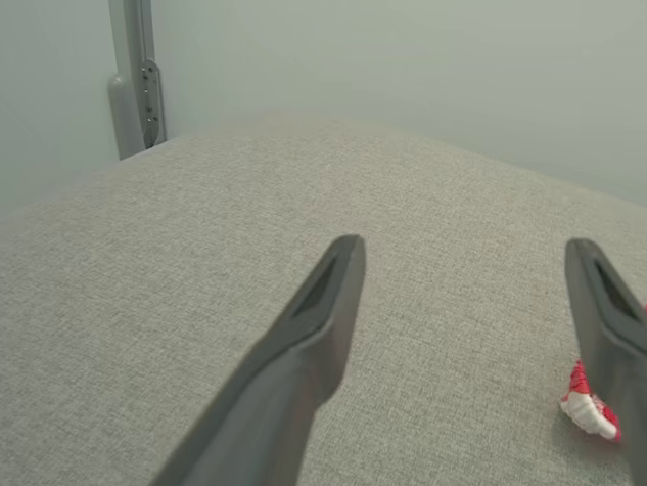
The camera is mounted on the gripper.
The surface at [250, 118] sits 547 mm from the camera.
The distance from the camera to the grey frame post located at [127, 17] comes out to 858 mm.
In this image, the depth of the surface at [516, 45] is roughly 671 mm.
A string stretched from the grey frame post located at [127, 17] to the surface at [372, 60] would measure 391 mm.
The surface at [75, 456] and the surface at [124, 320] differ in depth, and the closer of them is the surface at [75, 456].
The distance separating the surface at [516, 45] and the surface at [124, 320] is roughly 629 mm.
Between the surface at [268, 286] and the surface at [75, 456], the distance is 118 mm.
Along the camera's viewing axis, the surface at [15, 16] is 705 mm out.
